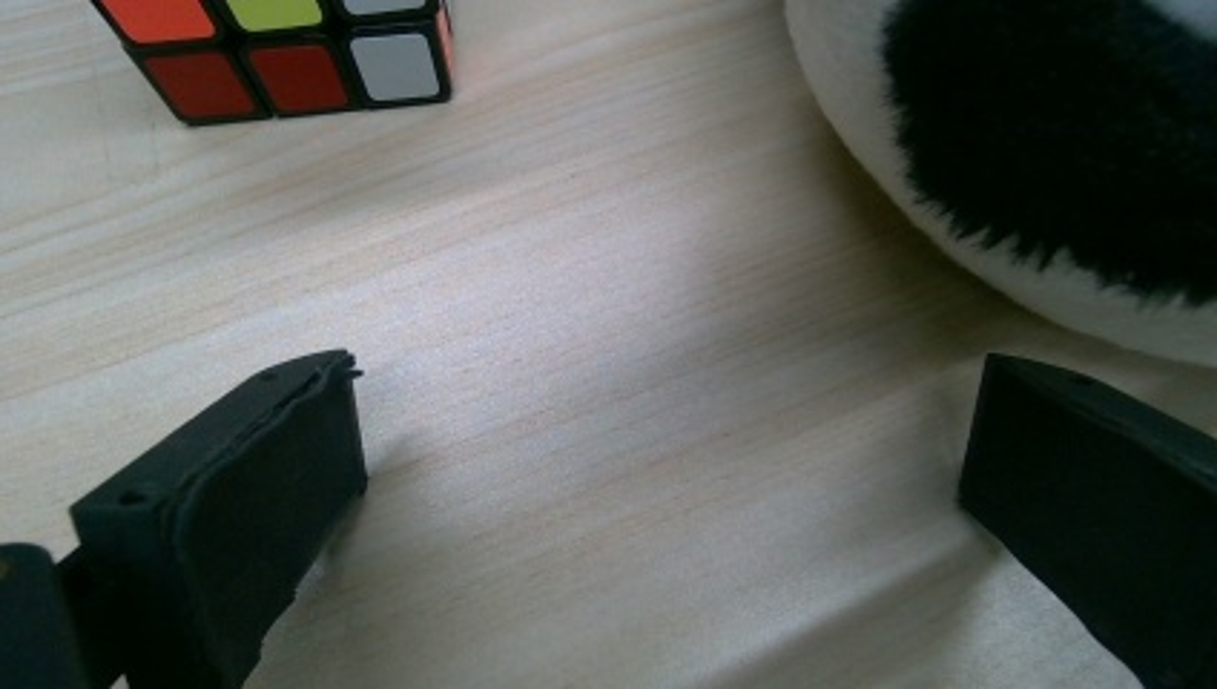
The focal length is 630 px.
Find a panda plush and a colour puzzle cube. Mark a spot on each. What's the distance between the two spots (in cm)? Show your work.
Panda plush: pixel (1020, 110), depth ≈ 5.4 cm
Colour puzzle cube: pixel (239, 58), depth ≈ 11.6 cm
Gap across the image ≈ 11.0 cm
Depth gap = 11.6 - 5.4 = 6.2 cm
Total distance = sqrt(gap across the image^2 + depth gap^2) = sqrt(11.0^2 + 6.2^2) = 12.6 cm
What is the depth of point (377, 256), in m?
0.12
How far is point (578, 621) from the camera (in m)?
0.09
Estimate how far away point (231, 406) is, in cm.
7.0
